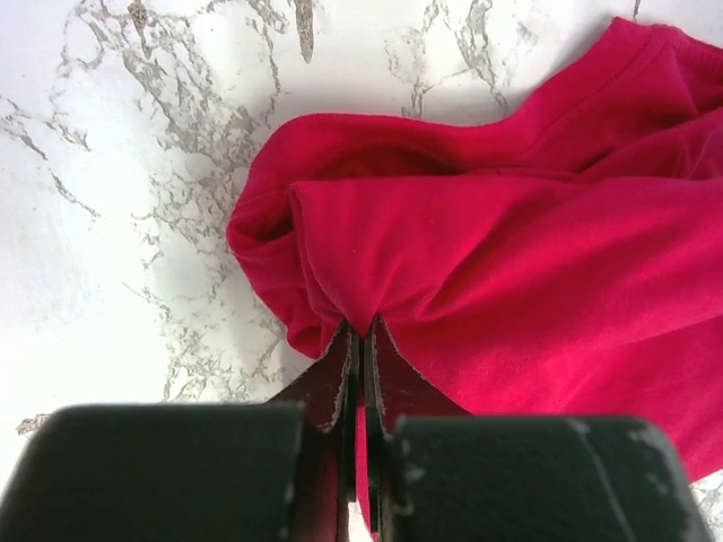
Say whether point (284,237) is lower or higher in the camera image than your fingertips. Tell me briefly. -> Point (284,237) is higher in the camera image.
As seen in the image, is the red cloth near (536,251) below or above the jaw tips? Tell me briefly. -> In the image, the red cloth near (536,251) is above the jaw tips.
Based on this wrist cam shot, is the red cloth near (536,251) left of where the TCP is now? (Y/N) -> N
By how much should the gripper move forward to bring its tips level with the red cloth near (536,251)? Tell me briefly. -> It's 0.023 m.
